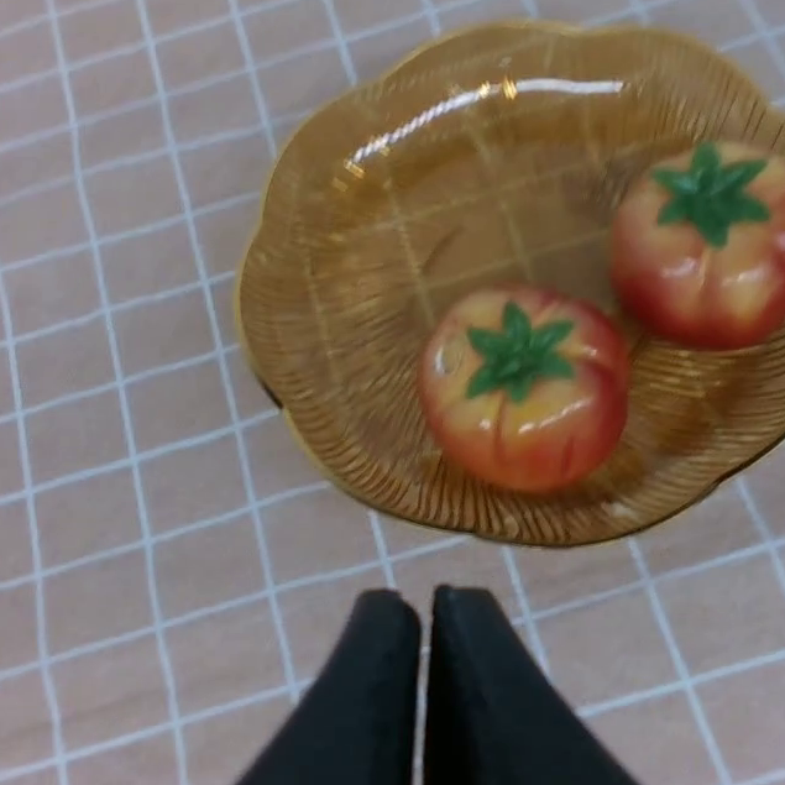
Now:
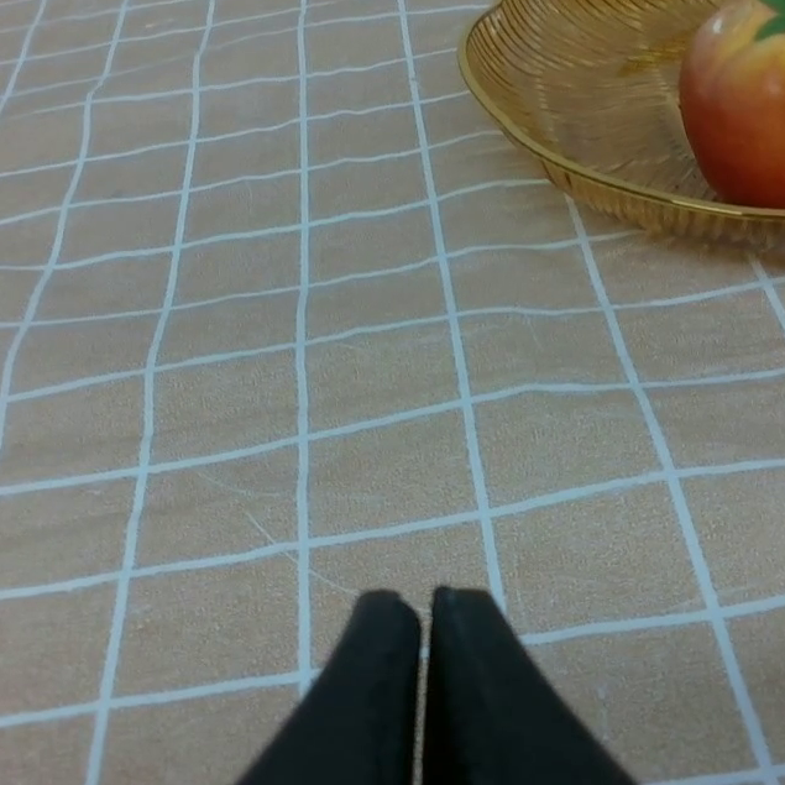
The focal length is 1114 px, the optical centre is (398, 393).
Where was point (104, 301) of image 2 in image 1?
out of view
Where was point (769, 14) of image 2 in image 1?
[477, 361]
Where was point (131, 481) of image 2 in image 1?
[55, 770]
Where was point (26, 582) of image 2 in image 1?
out of view
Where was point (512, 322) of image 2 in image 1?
[315, 582]
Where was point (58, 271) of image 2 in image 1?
out of view
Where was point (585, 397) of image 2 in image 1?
hidden
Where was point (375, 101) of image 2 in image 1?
[167, 283]
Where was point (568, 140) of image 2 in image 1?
[339, 349]
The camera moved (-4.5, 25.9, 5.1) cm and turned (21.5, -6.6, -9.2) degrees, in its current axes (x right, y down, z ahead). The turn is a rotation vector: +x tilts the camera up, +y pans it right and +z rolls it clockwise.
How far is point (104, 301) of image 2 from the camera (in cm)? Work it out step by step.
Match in image 1: out of view, so can't triangulate
Depth ≈ 39.5 cm
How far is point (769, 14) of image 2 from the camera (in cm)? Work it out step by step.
Match in image 1: (477, 361)
Lens distortion: small
Without the rotation = (477, 361) rotated by (-21.5, 6.6, 9.2) degrees = (587, 823)
Shift in y = 823 - 14 = 809 px
Pixels from centre = 823 - 393 = 430 px
Depth = (focal length * move down - pixels from centre * move ahead) / shift = (1114 * 25.9 - 430 * 5.1) / 809 = (28852.6 - 2193) / 809 = 26659.6 / 809 = 33.0 cm
